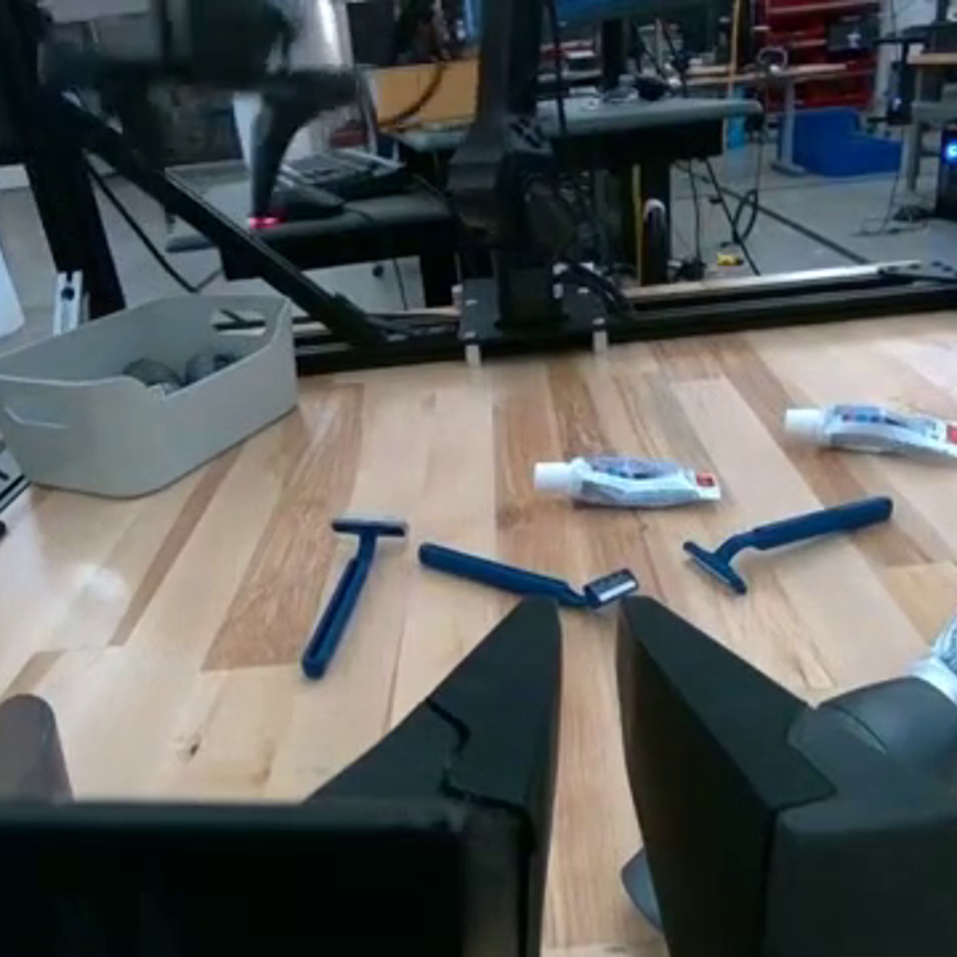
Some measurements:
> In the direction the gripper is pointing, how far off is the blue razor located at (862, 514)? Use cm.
30.6
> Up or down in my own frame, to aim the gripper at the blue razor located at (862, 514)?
down
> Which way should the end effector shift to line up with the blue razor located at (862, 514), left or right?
right
